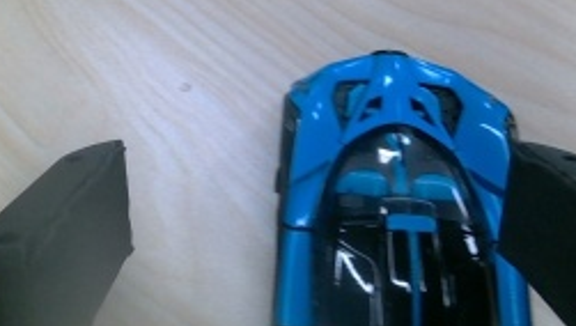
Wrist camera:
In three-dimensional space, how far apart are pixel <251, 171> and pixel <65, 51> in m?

About 0.086 meters.

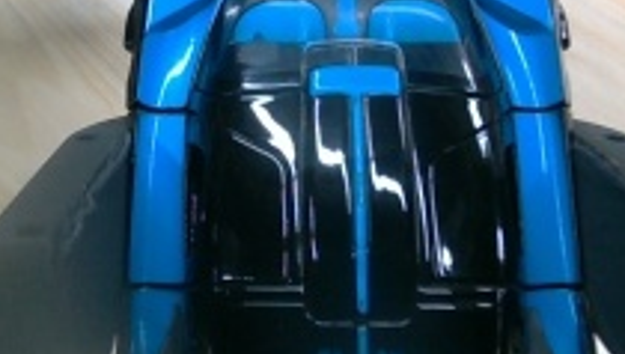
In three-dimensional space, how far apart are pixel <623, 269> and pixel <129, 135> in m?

About 0.062 meters.

